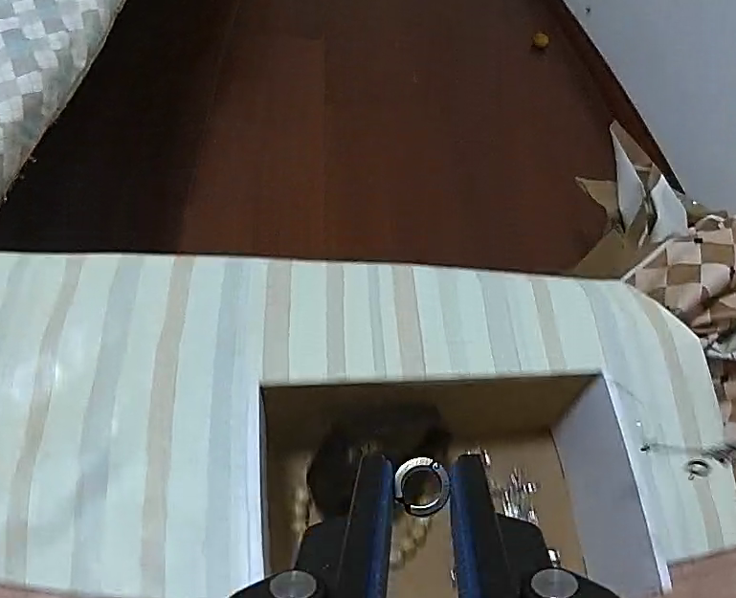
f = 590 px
From where the camera stands, is pixel (33, 15) or pixel (559, 412) closer? Pixel (559, 412) is closer to the camera.
From where the camera stands, is pixel (108, 130) or pixel (619, 313) closer? Pixel (619, 313) is closer to the camera.
Looking at this photo, what's the depth of pixel (436, 425) in centimeters? A rough figure will do. I'd estimate 29 centimetres.
Checking: how far is pixel (177, 594) from pixel (323, 500) in centimeters? A rough figure will do. About 9 centimetres, straight-line.
What depth does the camera see pixel (177, 594) at in centimeters? A rough figure will do. Roughly 26 centimetres from the viewpoint.
How far away does pixel (323, 500) sit from the point where this was shot in centimeters? A rough figure will do. About 28 centimetres.
Q: distance between pixel (559, 412) and pixel (436, 425) in centimeters? A rough figure will do. They're about 8 centimetres apart.
